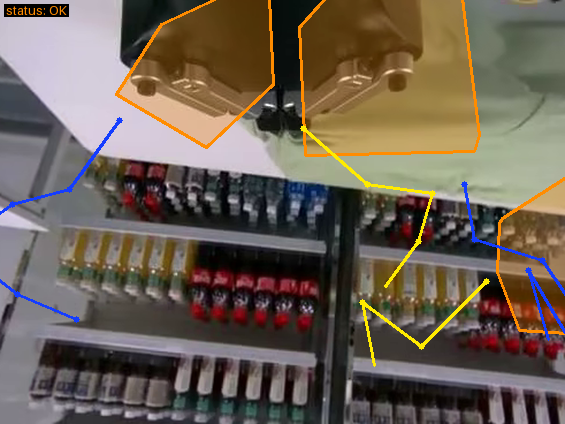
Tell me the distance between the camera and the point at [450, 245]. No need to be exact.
1.5 metres

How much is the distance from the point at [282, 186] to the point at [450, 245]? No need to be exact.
0.7 metres

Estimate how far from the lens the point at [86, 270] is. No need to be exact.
1.3 metres

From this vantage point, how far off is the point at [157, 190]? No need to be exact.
1.3 metres

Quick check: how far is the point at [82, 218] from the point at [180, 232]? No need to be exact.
0.3 metres

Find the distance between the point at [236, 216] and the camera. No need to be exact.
1.5 metres

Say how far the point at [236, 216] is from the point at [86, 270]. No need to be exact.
0.5 metres

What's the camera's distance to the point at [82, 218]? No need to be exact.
1.3 metres

